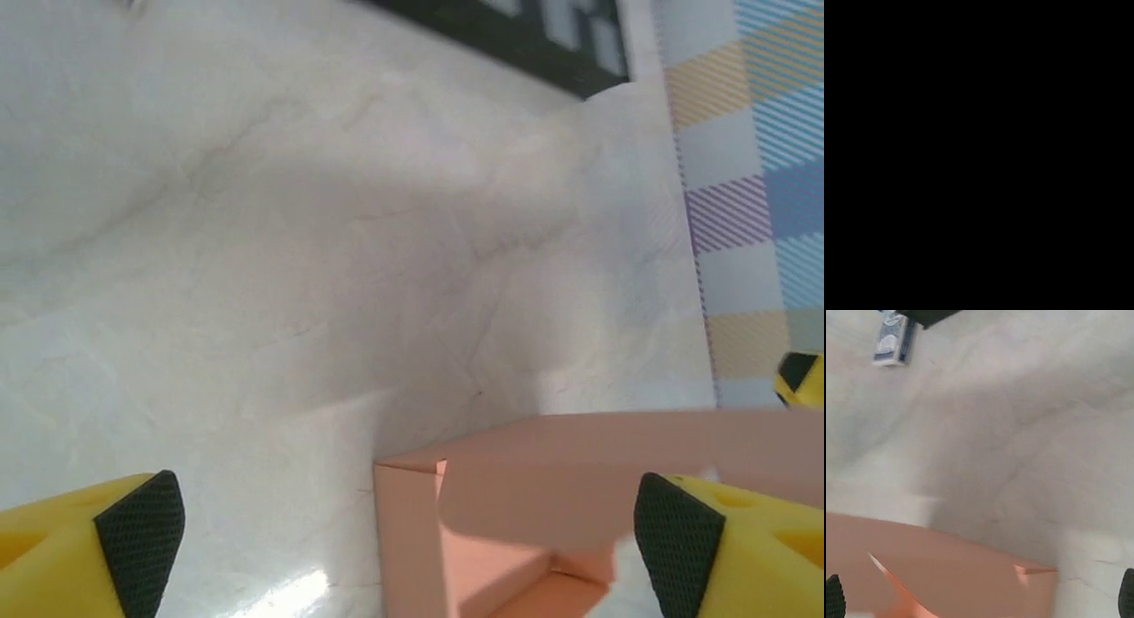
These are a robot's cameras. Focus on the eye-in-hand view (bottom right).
Laterally, the paper box at [935, 576] lies away from the gripper tips by 2 cm to the left.
The paper box at [935, 576] has a depth from the camera of 17 cm.
